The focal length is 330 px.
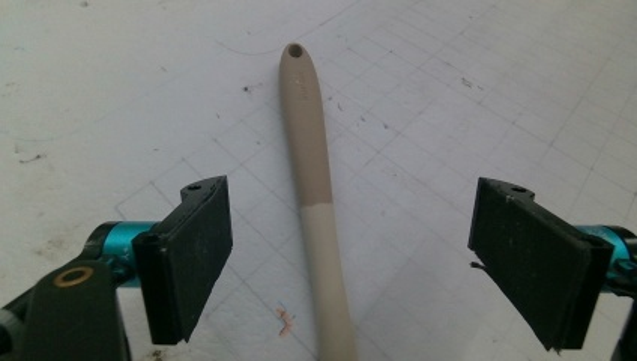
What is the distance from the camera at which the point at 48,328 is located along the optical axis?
0.049m

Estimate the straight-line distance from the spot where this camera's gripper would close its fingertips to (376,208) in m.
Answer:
0.055

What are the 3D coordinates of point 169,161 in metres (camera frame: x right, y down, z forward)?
(-0.079, -0.010, 0.172)

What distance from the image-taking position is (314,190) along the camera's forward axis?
6.41 inches

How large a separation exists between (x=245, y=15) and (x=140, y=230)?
219 mm

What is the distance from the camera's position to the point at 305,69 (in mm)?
200

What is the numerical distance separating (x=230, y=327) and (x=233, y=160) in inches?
3.28

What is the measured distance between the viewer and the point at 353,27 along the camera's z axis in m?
0.246

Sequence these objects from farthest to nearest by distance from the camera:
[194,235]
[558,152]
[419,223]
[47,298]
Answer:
1. [558,152]
2. [419,223]
3. [194,235]
4. [47,298]

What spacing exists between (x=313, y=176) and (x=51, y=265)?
12.2 cm

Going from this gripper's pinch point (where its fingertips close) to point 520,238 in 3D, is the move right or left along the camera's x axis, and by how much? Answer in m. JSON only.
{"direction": "right", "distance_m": 0.041}

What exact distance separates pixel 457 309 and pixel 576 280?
85 millimetres

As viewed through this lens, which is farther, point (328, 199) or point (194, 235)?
point (328, 199)

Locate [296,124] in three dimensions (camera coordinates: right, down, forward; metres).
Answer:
(-0.012, -0.031, 0.181)

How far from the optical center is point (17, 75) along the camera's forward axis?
0.653 feet

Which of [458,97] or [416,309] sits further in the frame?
[458,97]

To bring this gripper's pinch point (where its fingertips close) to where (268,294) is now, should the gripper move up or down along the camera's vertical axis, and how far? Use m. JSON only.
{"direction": "down", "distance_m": 0.041}

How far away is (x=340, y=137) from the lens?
188mm

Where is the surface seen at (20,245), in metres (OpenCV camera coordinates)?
(-0.133, 0.029, 0.144)

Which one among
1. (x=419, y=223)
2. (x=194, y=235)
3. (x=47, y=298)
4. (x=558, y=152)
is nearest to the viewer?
(x=47, y=298)

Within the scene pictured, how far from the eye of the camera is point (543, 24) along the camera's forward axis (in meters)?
0.266

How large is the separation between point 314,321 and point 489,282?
8.1 centimetres

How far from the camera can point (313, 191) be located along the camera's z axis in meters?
0.163

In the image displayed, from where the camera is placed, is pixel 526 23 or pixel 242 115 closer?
pixel 242 115

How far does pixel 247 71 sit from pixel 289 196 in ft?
0.321

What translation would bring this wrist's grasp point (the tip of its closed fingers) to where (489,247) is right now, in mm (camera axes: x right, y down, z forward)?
(40, 12, -19)

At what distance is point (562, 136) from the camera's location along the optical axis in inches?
7.87
